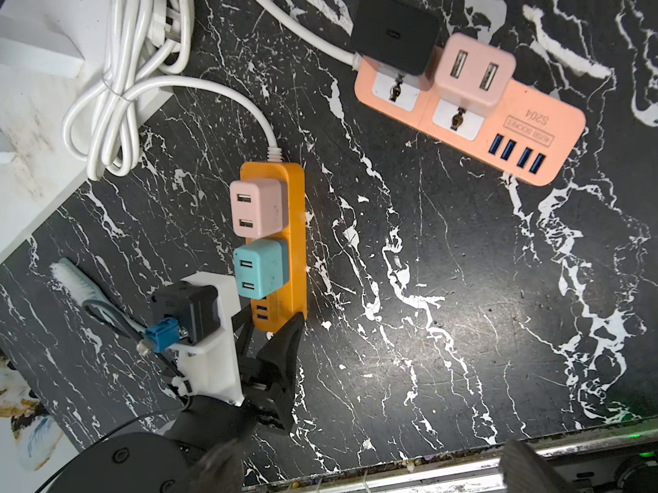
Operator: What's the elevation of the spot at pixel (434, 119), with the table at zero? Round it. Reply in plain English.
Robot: Its height is 3 cm.
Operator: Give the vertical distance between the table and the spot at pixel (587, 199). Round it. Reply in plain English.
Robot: It's 0 cm up.
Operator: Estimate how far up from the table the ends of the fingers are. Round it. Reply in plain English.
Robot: The tips are 21 cm up.
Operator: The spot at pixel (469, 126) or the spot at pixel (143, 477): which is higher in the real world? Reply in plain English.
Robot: The spot at pixel (143, 477) is higher.
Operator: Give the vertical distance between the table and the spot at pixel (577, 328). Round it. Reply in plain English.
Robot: Its height is 0 cm.
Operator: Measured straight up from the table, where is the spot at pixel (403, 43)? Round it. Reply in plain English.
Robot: Its height is 8 cm.
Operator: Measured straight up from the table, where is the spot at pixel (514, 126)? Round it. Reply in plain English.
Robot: It's 3 cm up.
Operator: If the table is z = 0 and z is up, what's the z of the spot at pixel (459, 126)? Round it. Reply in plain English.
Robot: Its height is 3 cm.
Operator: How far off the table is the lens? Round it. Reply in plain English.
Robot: The camera is at 28 cm.
